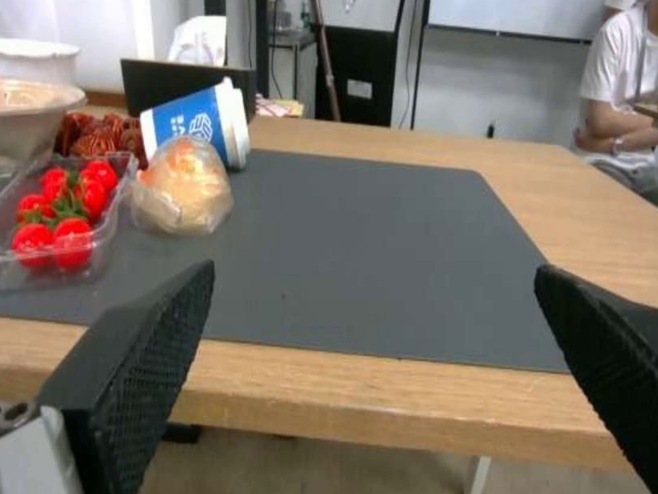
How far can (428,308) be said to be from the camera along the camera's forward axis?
11.17 inches

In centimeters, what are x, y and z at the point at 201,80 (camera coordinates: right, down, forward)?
(-22.6, -22.0, 70.1)

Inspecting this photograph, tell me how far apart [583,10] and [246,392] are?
278.1 centimetres

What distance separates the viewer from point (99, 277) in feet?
0.977

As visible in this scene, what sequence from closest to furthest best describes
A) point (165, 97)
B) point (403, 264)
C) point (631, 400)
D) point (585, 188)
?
point (631, 400) → point (403, 264) → point (585, 188) → point (165, 97)

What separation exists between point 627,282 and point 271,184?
0.370m

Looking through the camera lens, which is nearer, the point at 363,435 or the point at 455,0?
the point at 363,435

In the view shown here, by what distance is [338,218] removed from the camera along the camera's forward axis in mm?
409

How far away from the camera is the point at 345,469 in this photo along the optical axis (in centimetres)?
107.6

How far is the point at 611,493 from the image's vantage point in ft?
3.462

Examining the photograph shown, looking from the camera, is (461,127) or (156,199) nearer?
(156,199)

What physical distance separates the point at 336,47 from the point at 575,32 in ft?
4.787

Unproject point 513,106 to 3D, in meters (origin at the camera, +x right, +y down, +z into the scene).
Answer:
(1.316, -0.748, 2.754)

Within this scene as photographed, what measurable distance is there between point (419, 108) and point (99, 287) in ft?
9.081

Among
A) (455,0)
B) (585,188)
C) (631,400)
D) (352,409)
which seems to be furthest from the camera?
(455,0)

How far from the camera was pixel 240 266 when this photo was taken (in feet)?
1.053

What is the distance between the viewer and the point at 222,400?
21.6 centimetres

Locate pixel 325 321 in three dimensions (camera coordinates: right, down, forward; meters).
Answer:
(-0.002, 0.039, 0.266)

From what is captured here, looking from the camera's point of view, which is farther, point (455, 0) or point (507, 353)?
point (455, 0)

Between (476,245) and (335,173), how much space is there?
22.2 cm

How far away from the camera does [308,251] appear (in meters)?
0.346

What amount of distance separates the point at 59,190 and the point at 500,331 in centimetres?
38.4

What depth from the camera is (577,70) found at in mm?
2636
